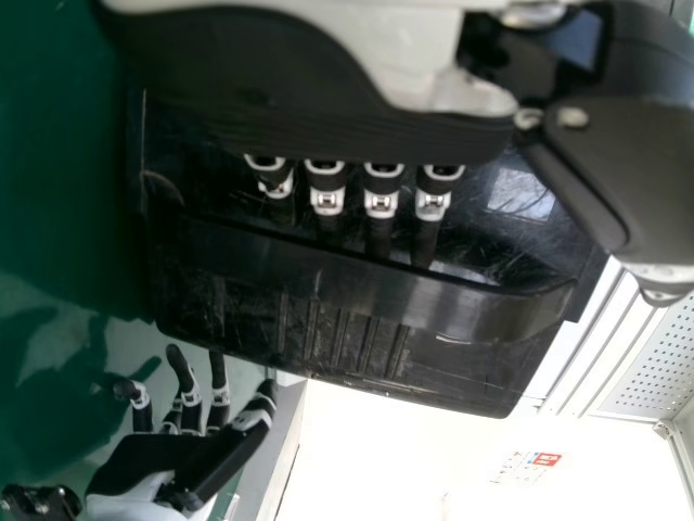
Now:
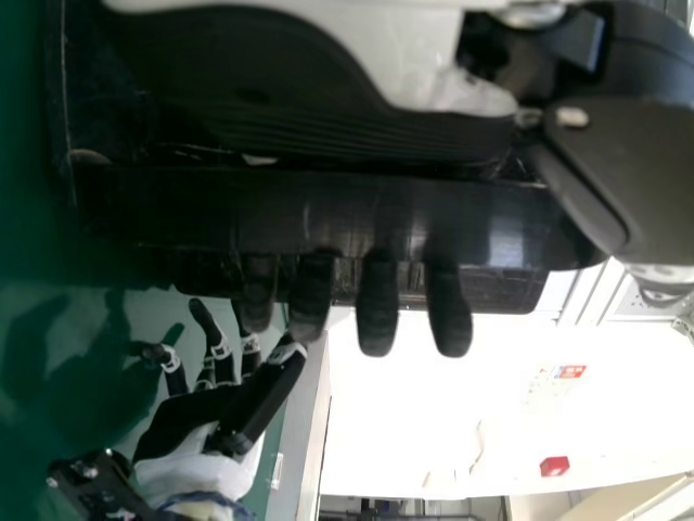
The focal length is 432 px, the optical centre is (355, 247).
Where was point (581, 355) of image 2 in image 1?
[558, 445]
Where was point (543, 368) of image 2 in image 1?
[518, 451]
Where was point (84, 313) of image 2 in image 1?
[65, 331]
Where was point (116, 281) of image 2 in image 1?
[103, 307]
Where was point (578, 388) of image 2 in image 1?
[551, 475]
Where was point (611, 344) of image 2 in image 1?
[589, 438]
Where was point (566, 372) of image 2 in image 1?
[540, 459]
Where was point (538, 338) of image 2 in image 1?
[517, 422]
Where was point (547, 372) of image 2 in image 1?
[521, 456]
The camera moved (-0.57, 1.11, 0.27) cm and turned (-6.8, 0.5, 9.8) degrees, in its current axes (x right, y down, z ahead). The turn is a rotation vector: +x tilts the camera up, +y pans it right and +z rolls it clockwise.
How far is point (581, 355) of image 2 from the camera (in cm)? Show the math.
Match in image 1: (558, 445)
Lens distortion: too large to triangulate
Depth by eye ≈ 75.5 cm
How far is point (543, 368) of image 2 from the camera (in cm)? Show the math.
Match in image 1: (518, 451)
Lens distortion: too large to triangulate
Depth by eye ≈ 79.2 cm
